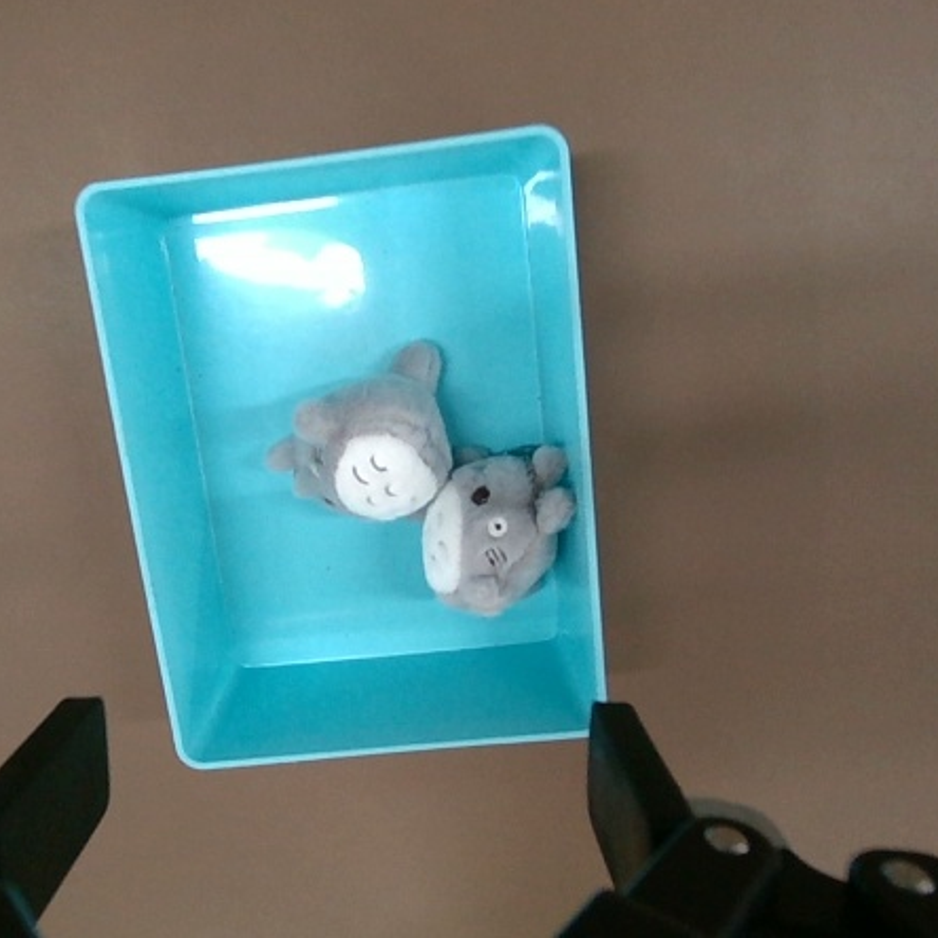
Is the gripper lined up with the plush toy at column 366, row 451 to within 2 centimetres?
no
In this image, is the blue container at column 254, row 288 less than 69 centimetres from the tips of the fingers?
yes
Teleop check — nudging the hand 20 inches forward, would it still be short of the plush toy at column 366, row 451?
no
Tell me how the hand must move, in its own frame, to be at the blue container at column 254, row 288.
left: 7.9 centimetres; up: 12.5 centimetres; forward: 35.1 centimetres
